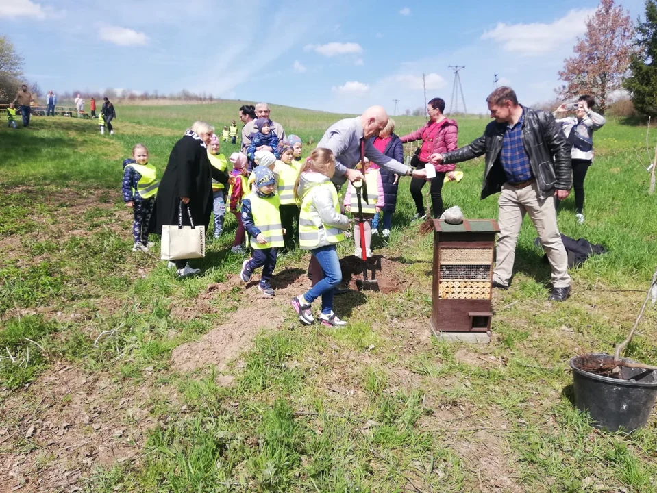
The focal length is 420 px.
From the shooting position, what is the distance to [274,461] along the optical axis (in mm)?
2643

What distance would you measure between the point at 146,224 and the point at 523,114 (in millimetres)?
5735

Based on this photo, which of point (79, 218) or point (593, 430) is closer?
point (593, 430)

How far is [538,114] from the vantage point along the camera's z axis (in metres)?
4.49

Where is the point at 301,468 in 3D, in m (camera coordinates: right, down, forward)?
(-0.18, 1.42, 2.67)

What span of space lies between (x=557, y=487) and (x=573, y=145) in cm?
631

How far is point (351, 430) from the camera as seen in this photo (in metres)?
2.97

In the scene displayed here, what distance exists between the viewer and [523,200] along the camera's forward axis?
186 inches

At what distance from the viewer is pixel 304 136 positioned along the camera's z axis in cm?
3081

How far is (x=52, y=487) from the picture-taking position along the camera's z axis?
102 inches

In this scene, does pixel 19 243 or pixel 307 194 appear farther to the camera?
pixel 19 243

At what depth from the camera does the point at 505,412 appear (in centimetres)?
316

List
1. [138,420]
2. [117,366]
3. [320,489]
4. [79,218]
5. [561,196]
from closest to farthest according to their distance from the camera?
[320,489]
[138,420]
[117,366]
[561,196]
[79,218]

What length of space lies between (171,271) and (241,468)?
3650 mm

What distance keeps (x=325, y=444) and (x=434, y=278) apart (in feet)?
6.38

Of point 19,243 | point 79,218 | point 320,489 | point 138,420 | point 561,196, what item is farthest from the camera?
point 79,218

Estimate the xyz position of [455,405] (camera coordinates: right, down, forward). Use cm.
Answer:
(100, 124, 325)

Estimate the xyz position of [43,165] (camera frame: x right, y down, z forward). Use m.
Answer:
(-9.06, -2.58, 13.20)

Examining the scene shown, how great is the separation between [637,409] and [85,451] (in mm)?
3773

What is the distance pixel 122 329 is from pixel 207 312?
89 centimetres

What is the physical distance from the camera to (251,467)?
2635 mm

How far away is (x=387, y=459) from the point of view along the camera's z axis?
8.96ft
